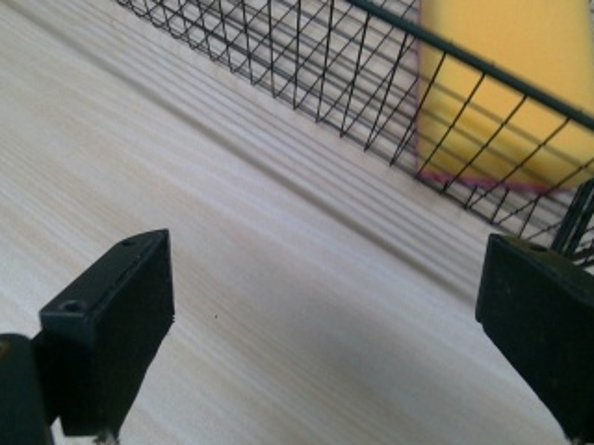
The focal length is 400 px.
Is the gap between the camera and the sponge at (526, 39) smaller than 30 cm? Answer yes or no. yes
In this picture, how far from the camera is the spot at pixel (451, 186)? 18.8 cm
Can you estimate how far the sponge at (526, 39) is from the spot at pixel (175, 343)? 19.5 cm
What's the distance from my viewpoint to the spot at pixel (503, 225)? 18.2 cm
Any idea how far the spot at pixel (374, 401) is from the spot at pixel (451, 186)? 10.1 cm
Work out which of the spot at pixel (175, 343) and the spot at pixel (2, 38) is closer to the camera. the spot at pixel (175, 343)
